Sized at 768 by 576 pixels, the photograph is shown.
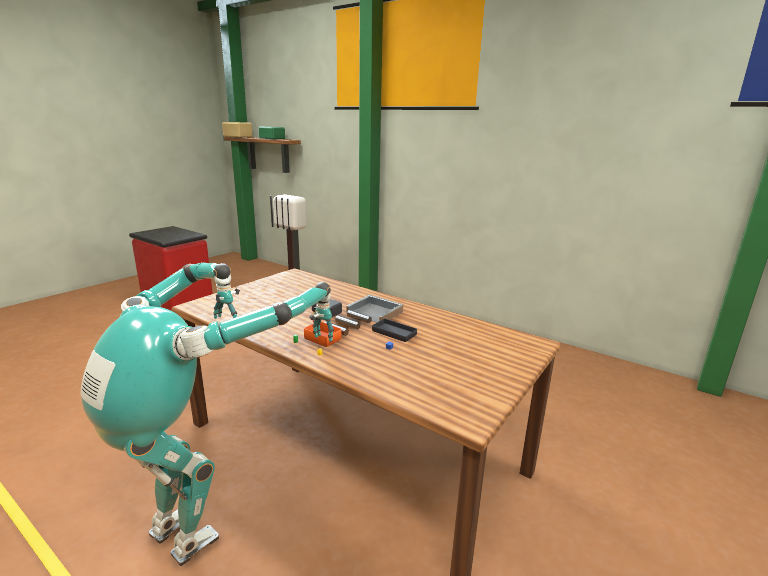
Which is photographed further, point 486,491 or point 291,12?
point 291,12

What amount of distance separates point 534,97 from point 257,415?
3373 mm

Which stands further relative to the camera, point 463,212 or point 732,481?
point 463,212

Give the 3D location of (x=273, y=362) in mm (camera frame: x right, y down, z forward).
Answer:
(-929, 626, 3736)

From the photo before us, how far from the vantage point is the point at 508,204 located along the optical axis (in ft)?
13.642

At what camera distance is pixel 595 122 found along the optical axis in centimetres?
356.4

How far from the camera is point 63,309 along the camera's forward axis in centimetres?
466.2

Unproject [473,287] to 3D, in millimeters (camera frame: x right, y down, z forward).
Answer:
(928, -5, 4608)

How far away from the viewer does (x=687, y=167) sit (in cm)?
329.3

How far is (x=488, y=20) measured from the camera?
3.829 meters

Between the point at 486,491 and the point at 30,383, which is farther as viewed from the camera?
the point at 30,383

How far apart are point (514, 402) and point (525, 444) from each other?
86.0cm

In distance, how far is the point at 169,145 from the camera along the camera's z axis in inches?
225.30

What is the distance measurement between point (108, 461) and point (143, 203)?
392.3 centimetres

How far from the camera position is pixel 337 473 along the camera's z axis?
256.8 centimetres

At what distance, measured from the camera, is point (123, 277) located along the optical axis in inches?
221.14

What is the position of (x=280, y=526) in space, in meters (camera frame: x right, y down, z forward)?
(-0.517, 1.192, 2.222)

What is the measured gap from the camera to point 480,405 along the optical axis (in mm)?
1782

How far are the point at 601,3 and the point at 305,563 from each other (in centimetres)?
414.5

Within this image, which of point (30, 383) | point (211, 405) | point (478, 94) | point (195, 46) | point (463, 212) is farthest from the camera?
point (195, 46)

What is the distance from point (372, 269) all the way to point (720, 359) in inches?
130.87

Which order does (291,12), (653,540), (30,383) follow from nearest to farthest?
(653,540) < (30,383) < (291,12)

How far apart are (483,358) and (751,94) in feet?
8.893
